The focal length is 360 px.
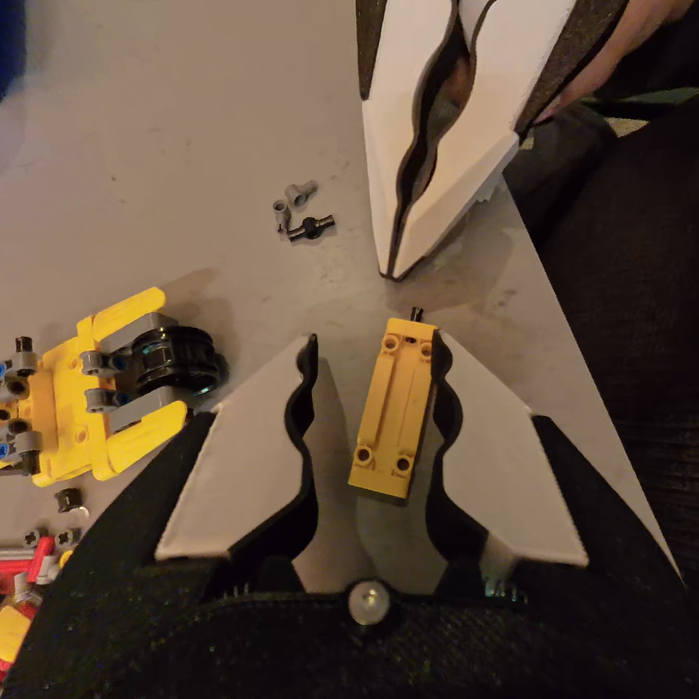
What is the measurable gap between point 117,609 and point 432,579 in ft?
0.358

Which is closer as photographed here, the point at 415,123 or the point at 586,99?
the point at 415,123

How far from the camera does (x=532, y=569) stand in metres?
0.056

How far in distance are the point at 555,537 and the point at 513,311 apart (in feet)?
0.386

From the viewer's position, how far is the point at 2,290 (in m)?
0.200

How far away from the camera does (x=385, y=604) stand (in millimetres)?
50

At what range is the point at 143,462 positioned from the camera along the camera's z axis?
15.9cm

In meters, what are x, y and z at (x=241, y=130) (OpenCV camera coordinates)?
(-0.059, -0.122, 0.218)

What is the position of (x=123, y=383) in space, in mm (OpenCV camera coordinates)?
(-97, 16, 163)

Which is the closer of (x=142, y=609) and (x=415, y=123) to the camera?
(x=142, y=609)

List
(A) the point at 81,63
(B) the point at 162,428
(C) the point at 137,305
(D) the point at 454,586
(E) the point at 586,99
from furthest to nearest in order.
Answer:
1. (A) the point at 81,63
2. (E) the point at 586,99
3. (C) the point at 137,305
4. (B) the point at 162,428
5. (D) the point at 454,586

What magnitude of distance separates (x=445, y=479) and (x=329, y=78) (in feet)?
0.786

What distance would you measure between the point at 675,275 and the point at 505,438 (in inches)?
4.65

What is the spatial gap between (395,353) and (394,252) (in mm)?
42

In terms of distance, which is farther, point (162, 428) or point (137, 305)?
point (137, 305)

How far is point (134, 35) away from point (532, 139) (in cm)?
26.0

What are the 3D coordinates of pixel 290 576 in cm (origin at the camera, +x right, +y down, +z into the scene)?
(-0.9, 3.7, 5.7)

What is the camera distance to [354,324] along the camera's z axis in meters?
0.168

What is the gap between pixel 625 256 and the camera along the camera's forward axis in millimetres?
155

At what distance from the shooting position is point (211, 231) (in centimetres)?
19.7

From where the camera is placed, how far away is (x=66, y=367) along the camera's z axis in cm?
16.1

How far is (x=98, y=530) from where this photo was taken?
0.067 metres

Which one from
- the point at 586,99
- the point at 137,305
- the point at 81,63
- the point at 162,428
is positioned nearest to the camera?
the point at 162,428
